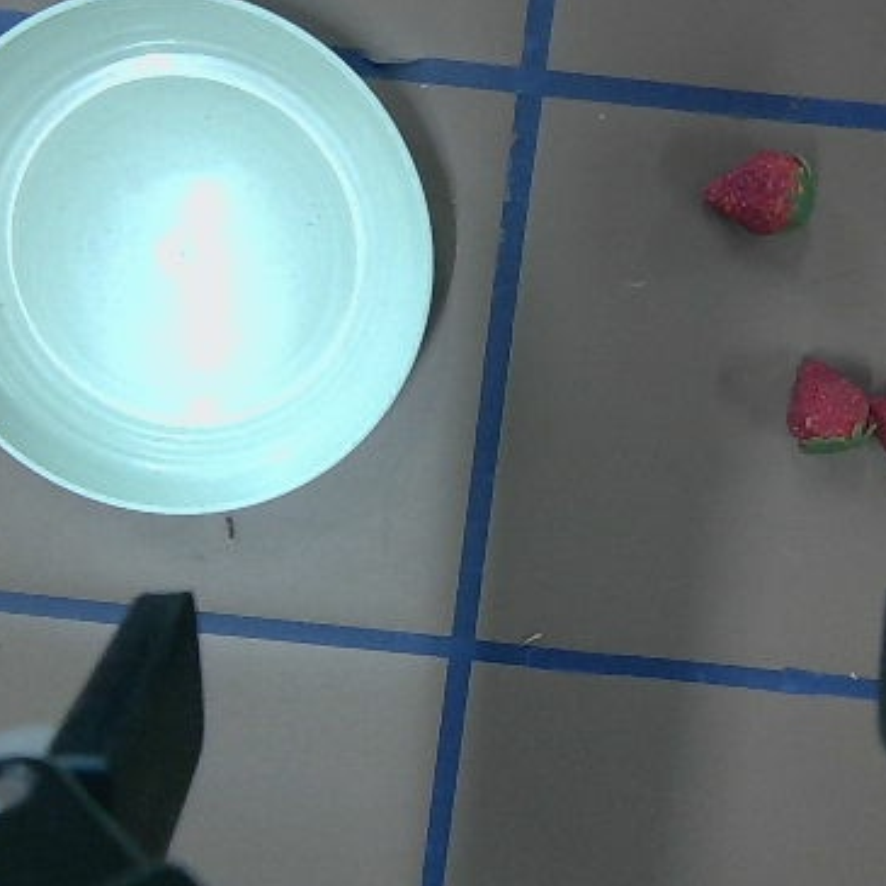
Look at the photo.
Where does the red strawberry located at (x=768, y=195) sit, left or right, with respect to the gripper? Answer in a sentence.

I'm going with right.

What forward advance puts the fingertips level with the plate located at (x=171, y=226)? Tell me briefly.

Something like 11.3 in.

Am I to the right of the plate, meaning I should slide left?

Yep.

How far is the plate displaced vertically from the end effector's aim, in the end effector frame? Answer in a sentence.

The plate is 0.9 in up.

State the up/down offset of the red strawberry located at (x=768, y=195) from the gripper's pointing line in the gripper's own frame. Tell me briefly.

1.5 in up in the tool frame.

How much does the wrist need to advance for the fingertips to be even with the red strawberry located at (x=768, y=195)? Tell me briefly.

Approximately 10.6 in.

